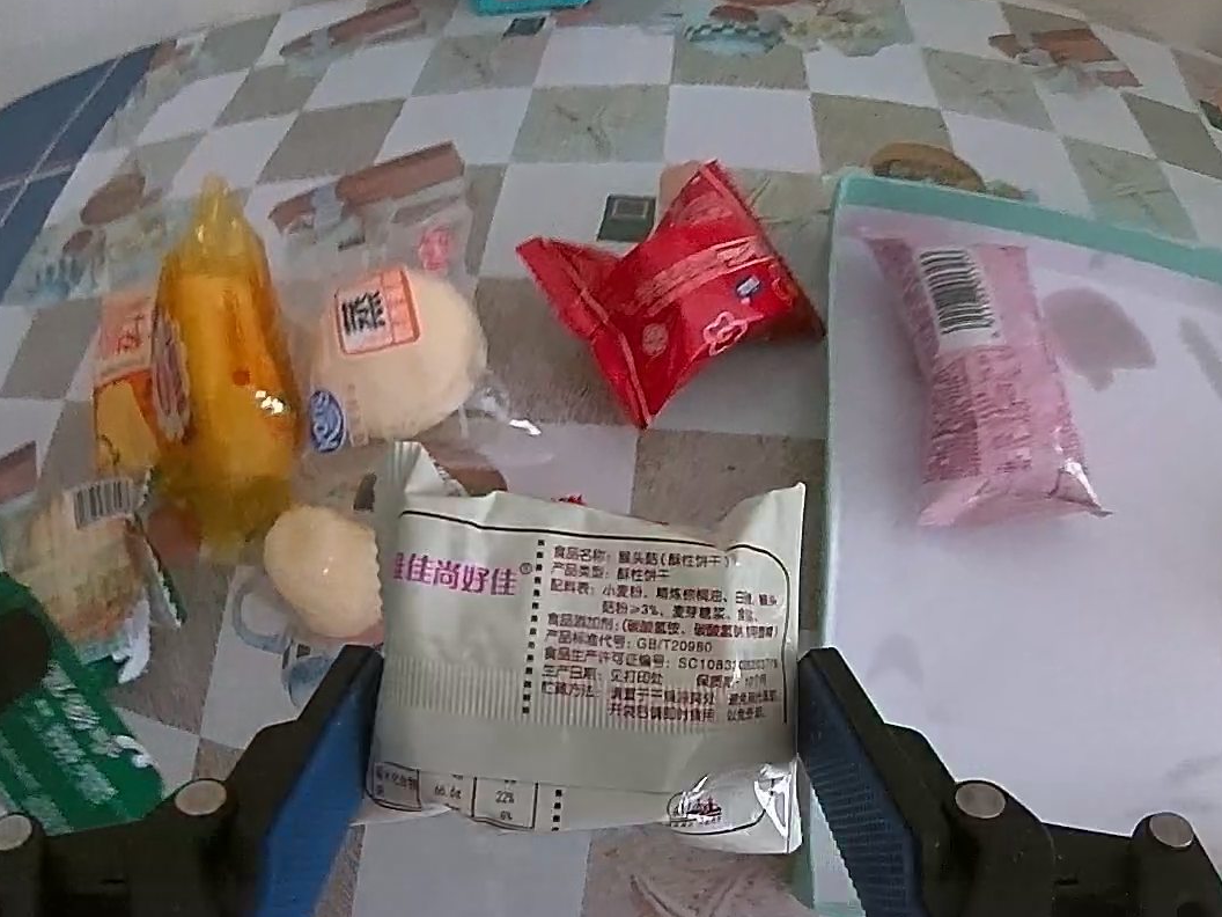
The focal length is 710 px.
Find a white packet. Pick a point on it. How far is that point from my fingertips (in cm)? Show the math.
Where the fingertips would meet: pixel (587, 662), depth ≈ 12.9 cm
White packet: pixel (579, 666), depth ≈ 10.1 cm
Ahead = object depth − fingertip depth = 10.1 − 12.9 = -2.8 cm
Right of the fingertips ≈ -0.1 cm
Down from the fingertips ≈ -0.7 cm
Total distance = √(ahead² + right² + down²) = √((-2.8)² + (-0.1)² + (-0.7)²) = 2.9 cm
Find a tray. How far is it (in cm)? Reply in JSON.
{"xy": [1119, 666], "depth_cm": 17.3}
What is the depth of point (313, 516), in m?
0.191
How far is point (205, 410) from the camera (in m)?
0.190
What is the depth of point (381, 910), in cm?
17.5
